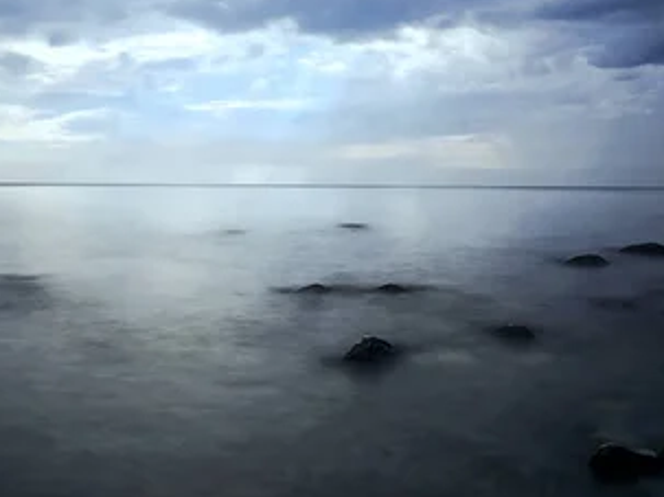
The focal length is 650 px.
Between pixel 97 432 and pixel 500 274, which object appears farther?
pixel 500 274

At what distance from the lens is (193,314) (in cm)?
2247

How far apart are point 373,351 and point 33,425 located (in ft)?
26.9

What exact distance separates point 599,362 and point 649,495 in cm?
805

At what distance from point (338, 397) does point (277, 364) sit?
10.1 ft

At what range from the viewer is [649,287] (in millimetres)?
29077

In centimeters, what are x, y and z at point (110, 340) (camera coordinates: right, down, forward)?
(-637, 266, 1814)

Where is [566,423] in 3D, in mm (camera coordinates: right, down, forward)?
(3916, 2951, 12022)

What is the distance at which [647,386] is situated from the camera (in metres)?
14.5

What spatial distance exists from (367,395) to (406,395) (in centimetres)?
77

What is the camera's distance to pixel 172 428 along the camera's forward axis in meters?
11.3

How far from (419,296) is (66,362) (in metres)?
14.2

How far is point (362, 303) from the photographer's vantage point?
24163mm

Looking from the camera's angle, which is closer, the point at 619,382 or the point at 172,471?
the point at 172,471

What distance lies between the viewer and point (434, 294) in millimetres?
26330

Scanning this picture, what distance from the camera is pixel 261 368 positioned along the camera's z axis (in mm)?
15530

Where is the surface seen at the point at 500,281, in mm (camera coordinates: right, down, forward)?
(7386, 1397, 30500)

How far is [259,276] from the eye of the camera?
3172cm

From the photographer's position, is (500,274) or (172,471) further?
(500,274)

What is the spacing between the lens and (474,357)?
16.8 meters

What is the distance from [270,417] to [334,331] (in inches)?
298

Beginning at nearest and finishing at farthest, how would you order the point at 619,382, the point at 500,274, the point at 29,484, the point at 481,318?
the point at 29,484, the point at 619,382, the point at 481,318, the point at 500,274

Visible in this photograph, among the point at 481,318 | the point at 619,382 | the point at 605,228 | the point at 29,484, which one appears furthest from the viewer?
the point at 605,228
